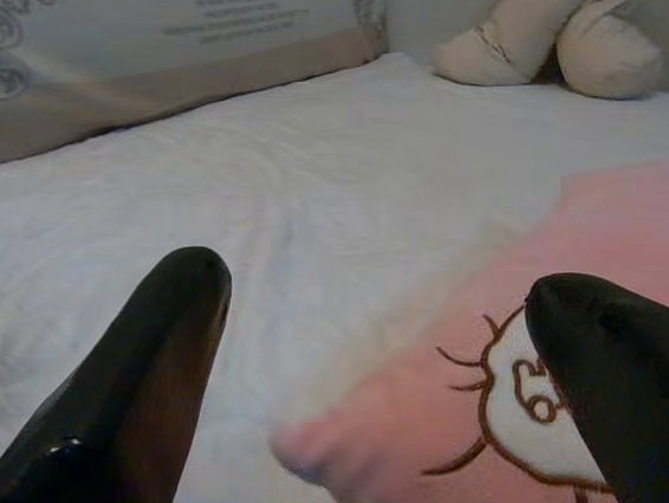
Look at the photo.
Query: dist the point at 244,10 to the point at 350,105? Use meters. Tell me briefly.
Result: approx 0.290 meters
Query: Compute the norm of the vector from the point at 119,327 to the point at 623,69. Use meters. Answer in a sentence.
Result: It comes to 1.111 meters.
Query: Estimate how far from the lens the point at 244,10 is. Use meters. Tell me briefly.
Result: About 0.951 meters from the camera.
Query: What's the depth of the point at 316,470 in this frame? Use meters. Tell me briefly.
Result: Roughly 0.189 meters.
